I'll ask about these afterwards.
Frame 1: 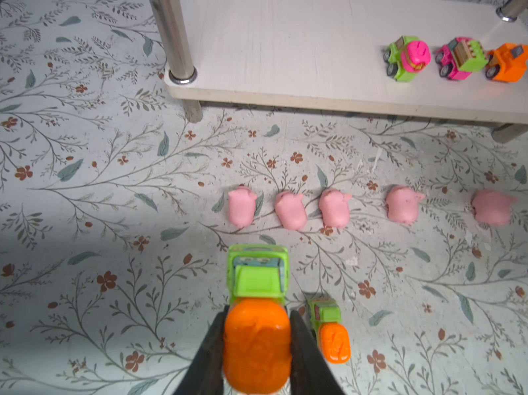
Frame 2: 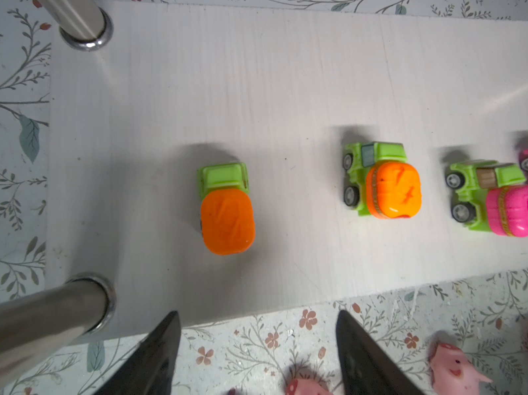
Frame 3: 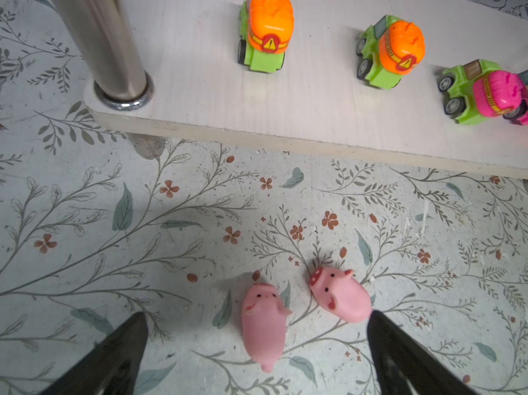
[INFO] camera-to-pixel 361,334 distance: 19 cm
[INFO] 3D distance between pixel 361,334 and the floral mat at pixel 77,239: 23 cm
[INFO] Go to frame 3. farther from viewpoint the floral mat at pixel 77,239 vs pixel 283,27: the floral mat at pixel 77,239
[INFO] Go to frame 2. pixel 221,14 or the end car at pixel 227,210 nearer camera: the end car at pixel 227,210
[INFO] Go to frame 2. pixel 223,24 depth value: 16 cm
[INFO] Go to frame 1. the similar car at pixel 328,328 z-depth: 20 cm
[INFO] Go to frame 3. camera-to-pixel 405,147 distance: 17 cm
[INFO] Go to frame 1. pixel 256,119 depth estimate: 31 cm
